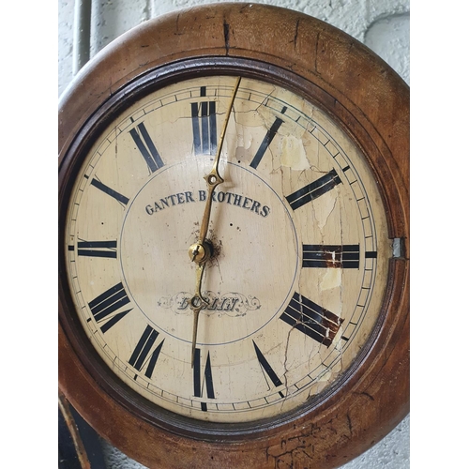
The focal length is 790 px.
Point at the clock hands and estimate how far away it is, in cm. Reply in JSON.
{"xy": [205, 246], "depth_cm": 67.6}
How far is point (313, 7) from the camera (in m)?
0.817
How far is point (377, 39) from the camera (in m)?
0.797
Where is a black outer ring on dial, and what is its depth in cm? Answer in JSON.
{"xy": [64, 288], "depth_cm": 73.2}
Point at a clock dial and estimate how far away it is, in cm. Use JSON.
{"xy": [253, 262], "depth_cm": 67.6}
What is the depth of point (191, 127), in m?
0.687
